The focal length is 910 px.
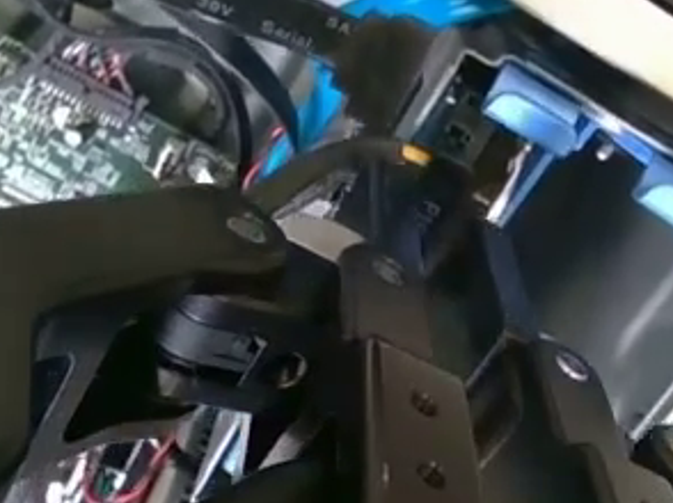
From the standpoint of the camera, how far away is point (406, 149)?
0.159m

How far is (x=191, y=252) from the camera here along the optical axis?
0.102 metres

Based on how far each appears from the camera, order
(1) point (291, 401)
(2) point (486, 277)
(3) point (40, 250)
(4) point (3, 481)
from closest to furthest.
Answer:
(4) point (3, 481) < (3) point (40, 250) < (1) point (291, 401) < (2) point (486, 277)

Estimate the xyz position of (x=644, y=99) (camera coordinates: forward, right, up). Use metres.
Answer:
(0.155, 0.054, 0.026)

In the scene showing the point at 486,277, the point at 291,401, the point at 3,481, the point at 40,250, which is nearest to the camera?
the point at 3,481

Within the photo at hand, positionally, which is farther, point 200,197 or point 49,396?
point 200,197

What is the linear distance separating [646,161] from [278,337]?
0.094 m

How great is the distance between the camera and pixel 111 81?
0.978 ft

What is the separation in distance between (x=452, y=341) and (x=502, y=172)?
0.044 m

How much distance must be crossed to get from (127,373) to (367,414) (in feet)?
0.107

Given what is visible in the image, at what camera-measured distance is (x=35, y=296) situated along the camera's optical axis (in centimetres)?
8.5

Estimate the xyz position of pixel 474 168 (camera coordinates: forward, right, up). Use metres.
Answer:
(0.165, 0.025, 0.015)

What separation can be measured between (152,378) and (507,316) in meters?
0.052

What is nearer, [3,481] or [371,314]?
[3,481]

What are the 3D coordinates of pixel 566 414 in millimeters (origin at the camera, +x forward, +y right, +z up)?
(109, 28, -20)

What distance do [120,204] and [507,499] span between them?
57mm

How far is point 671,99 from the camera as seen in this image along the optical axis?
0.141 m

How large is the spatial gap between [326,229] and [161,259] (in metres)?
0.036

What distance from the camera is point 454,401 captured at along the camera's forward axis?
0.095m

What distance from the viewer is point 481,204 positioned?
0.166m

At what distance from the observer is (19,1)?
301 mm

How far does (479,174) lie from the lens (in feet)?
0.544

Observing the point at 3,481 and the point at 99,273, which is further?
the point at 99,273
